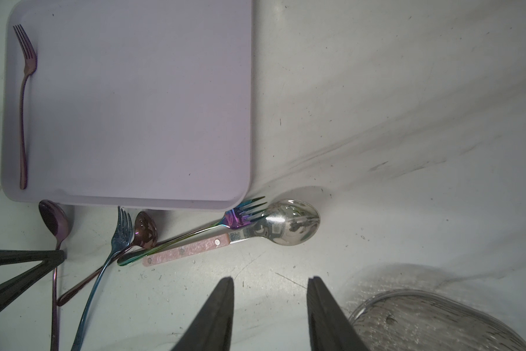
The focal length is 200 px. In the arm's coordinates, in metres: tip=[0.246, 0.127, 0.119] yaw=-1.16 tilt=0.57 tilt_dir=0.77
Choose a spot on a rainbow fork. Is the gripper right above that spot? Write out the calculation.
Rainbow fork: pixel (241, 213)
Where the gripper would land: (294, 242)
Error right in the picture ≈ -0.058 m
Error up in the picture ≈ 0.021 m
Picture right, in the arm's axes = (cos(yaw), sin(yaw)) = (cos(-1.16), sin(-1.16)) = (0.399, -0.917)
Picture up, in the arm's axes = (-sin(yaw), cos(yaw)) = (0.917, 0.399)
Move = error right × picture right + error up × picture up = -0.058 × (0.399, -0.917) + 0.021 × (0.917, 0.399) = (-0.004, 0.062) m
Goal = tip + move = (0.246, 0.127) + (-0.004, 0.062) = (0.242, 0.189) m
Length of the move = √((-0.004)² + 0.062²) = 0.062 m
Lined up (within 0.02 m)? 0.062 ≥ 0.02, so no
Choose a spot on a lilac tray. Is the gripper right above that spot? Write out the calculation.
Lilac tray: pixel (150, 121)
Where the gripper would land: (294, 242)
Error right in the picture ≈ -0.173 m
Error up in the picture ≈ 0.120 m
Picture right, in the arm's axes = (cos(yaw), sin(yaw)) = (cos(-1.16), sin(-1.16)) = (0.399, -0.917)
Picture up, in the arm's axes = (-sin(yaw), cos(yaw)) = (0.917, 0.399)
Move = error right × picture right + error up × picture up = -0.173 × (0.399, -0.917) + 0.120 × (0.917, 0.399) = (0.041, 0.207) m
Goal = tip + move = (0.246, 0.127) + (0.041, 0.207) = (0.287, 0.334) m
Length of the move = √(0.041² + 0.207²) = 0.211 m
Lined up (within 0.02 m)? 0.211 ≥ 0.02, so no
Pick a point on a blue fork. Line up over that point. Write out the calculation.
Blue fork: pixel (120, 230)
Where the gripper would land: (294, 242)
Error right in the picture ≈ -0.212 m
Error up in the picture ≈ -0.003 m
Picture right, in the arm's axes = (cos(yaw), sin(yaw)) = (cos(-1.16), sin(-1.16)) = (0.399, -0.917)
Picture up, in the arm's axes = (-sin(yaw), cos(yaw)) = (0.917, 0.399)
Move = error right × picture right + error up × picture up = -0.212 × (0.399, -0.917) + (-0.003) × (0.917, 0.399) = (-0.087, 0.193) m
Goal = tip + move = (0.246, 0.127) + (-0.087, 0.193) = (0.159, 0.320) m
Length of the move = √((-0.087)² + 0.193²) = 0.212 m
Lined up before the move (within 0.02 m)? 0.212 ≥ 0.02, so no
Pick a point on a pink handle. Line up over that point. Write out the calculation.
Pink handle: pixel (290, 221)
Where the gripper would land: (294, 242)
Error right in the picture ≈ -0.003 m
Error up in the picture ≈ 0.018 m
Picture right, in the arm's axes = (cos(yaw), sin(yaw)) = (cos(-1.16), sin(-1.16)) = (0.399, -0.917)
Picture up, in the arm's axes = (-sin(yaw), cos(yaw)) = (0.917, 0.399)
Move = error right × picture right + error up × picture up = -0.003 × (0.399, -0.917) + 0.018 × (0.917, 0.399) = (0.015, 0.010) m
Goal = tip + move = (0.246, 0.127) + (0.015, 0.010) = (0.261, 0.137) m
Length of the move = √(0.015² + 0.010²) = 0.018 m
Lined up before the move (within 0.02 m)? 0.018 < 0.02, so yes
